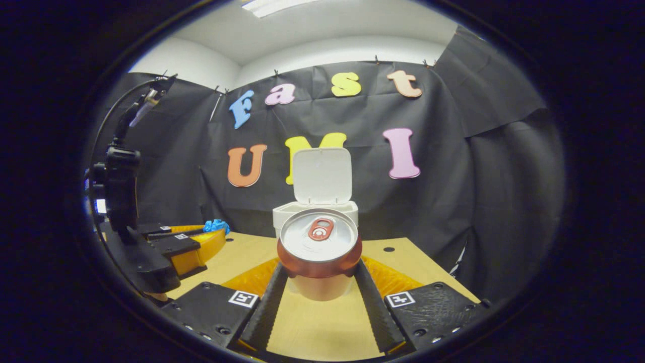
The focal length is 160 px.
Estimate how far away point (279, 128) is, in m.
0.907
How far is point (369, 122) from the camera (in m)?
0.806
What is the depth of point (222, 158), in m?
0.968
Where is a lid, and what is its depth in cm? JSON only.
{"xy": [321, 163], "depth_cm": 51.0}
